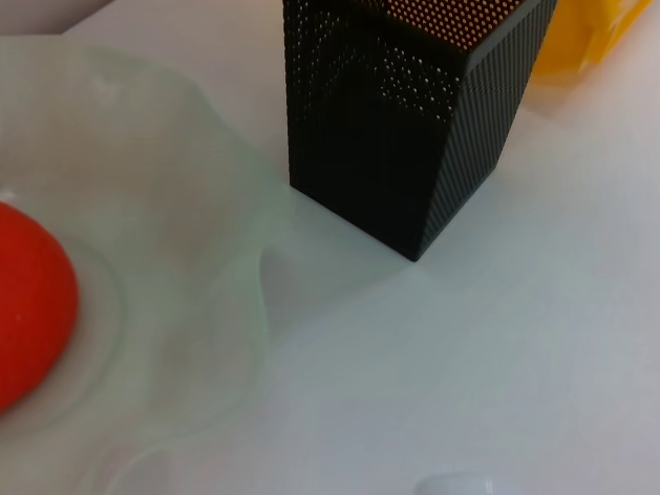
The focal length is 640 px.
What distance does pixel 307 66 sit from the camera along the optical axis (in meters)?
0.23

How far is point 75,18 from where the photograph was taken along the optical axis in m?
0.37

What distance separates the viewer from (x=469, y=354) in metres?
0.25

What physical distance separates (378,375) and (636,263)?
0.407 ft

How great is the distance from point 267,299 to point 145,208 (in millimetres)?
68

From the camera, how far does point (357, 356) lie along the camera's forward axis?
24.8 centimetres

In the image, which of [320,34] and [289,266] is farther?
[289,266]

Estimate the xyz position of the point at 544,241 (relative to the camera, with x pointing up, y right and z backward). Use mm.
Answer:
(3, 94, -282)

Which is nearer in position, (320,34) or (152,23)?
(320,34)

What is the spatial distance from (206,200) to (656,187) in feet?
0.68

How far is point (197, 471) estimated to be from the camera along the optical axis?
8.76 inches

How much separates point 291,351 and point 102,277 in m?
0.09

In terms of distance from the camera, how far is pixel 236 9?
14.48 inches

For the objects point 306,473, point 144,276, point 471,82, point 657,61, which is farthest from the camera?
point 657,61

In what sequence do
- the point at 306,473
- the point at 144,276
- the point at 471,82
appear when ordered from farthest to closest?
1. the point at 144,276
2. the point at 306,473
3. the point at 471,82

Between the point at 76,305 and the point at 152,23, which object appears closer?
the point at 76,305

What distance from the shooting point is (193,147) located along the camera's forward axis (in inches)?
9.98

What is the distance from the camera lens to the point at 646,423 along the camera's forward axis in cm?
23.7

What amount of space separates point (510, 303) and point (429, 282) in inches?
1.32

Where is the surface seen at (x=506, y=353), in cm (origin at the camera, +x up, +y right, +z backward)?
(-4.2, 6.9, -25.1)

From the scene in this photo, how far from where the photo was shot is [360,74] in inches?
8.48

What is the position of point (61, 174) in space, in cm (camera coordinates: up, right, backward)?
(3.2, -11.8, -28.1)

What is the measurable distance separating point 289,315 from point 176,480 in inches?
2.92
